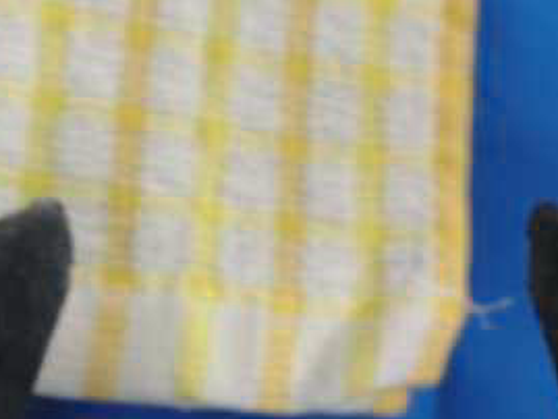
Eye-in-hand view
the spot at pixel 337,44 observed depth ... 0.219 meters.
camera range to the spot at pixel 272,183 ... 0.210 meters.
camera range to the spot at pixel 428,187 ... 0.215 meters.
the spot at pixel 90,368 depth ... 0.192 meters.
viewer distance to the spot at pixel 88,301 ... 0.195 meters.
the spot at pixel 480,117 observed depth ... 0.230 meters.
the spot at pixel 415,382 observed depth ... 0.204 meters.
